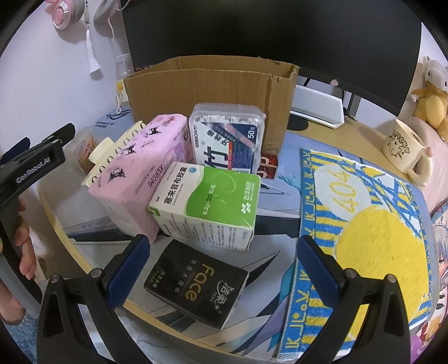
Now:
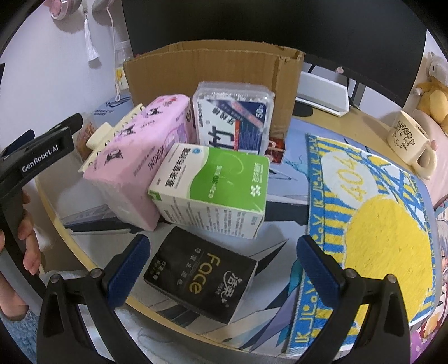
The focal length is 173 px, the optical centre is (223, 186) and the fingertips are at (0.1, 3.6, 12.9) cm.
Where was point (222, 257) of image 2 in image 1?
[216, 268]
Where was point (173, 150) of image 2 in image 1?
[171, 169]
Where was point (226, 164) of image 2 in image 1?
[220, 183]
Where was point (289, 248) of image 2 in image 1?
[280, 260]
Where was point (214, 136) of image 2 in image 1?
[209, 156]
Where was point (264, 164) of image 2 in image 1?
[255, 183]
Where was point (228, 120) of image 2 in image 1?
[222, 141]
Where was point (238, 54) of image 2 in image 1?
[233, 74]
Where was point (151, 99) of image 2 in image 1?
[150, 117]
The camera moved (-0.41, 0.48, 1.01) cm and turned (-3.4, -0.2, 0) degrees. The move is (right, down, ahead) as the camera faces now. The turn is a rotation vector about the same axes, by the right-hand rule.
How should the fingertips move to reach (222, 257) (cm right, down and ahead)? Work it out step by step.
Same point in image 1: (216, 268)
Lens distortion: small
With the camera's turn undone = (216, 268) rotated by (3.4, 0.2, 0) degrees = (217, 256)
Disparity in x = 217 − 222 = -5 px, too small to triangulate
Depth ≈ 10.4 cm
Right of the camera ≈ 0.0 cm
Down from the camera ≈ 4.6 cm
Offset = (right, down, depth) − fingertips = (0.0, 4.6, 10.4) − (0.1, 3.6, 12.9) = (-0.1, 1.0, -2.5) cm
Between the fingers? maybe
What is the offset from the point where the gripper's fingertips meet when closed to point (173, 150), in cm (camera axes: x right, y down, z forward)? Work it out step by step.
Same point in image 1: (171, 169)
Lens distortion: small
With the camera's turn undone = (171, 169) rotated by (3.4, 0.2, 0) degrees = (171, 159)
Disparity in y = 159 − 150 = 9 px, too small to triangulate
Depth ≈ 12.2 cm
Right of the camera = (x − centre x) × depth / focal length = (173 − 223) × 12.2 / 173 = -3.5 cm
Down from the camera = (y − centre y) × depth / focal length = (150 − 186) × 12.2 / 173 = -2.5 cm
Offset = (right, down, depth) − fingertips = (-3.5, -2.5, 12.2) − (0.1, 3.6, 12.9) = (-3.6, -6.1, -0.7) cm
Between the fingers? no
